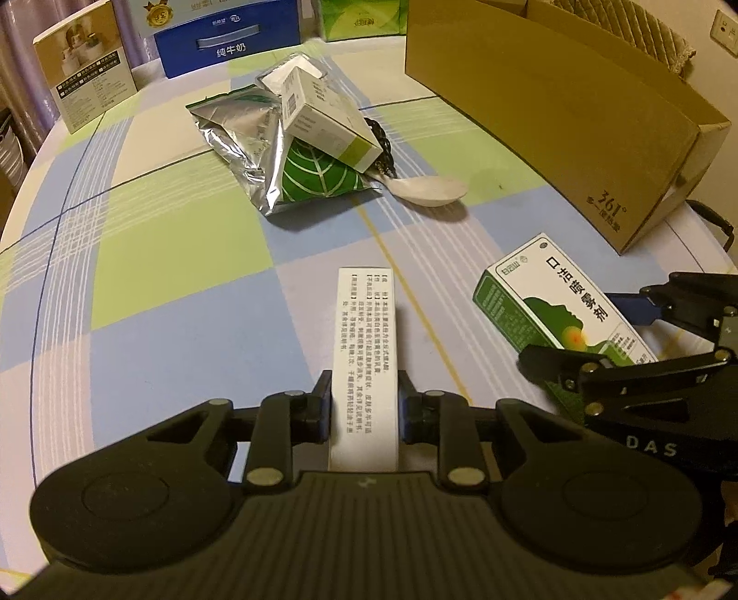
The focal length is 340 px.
**Question:** What is the distance between the spot at (x=379, y=81) and the spot at (x=414, y=24), measured point to point (millimetres)?
**Answer:** around 87 mm

**Question:** I want to know how far the spot at (x=350, y=356) is from the camera. Report lengths in millimetres.
**Answer:** around 133 mm

**Question:** Checking: how far is the spot at (x=197, y=71) from my camera right now (millimetres)?
**Answer:** around 404 mm

**Question:** Tell me how far into the scene the spot at (x=371, y=276) sits, measured from the camera. Report lengths in millimetres.
**Answer:** around 154 mm

